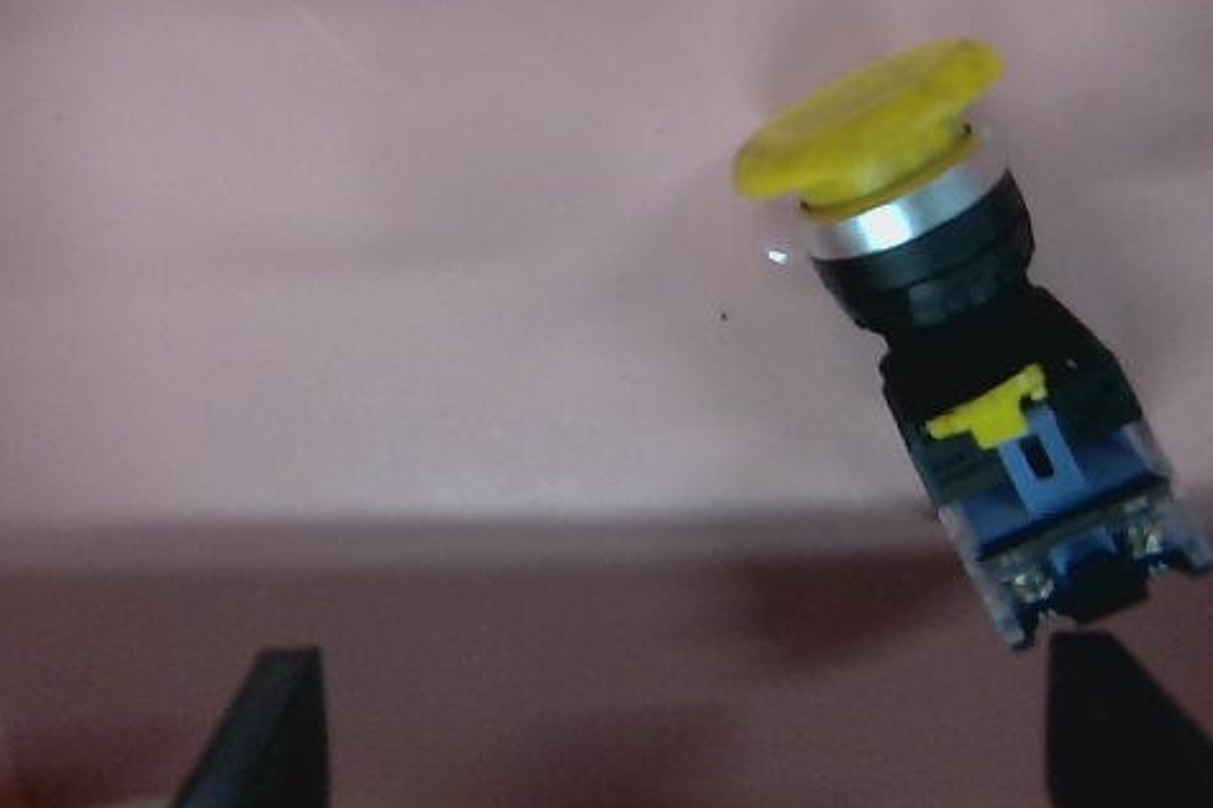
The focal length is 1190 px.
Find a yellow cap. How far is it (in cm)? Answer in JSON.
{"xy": [850, 147], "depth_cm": 14.8}
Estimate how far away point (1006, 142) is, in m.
0.18
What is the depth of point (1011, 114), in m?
0.18
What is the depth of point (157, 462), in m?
0.21
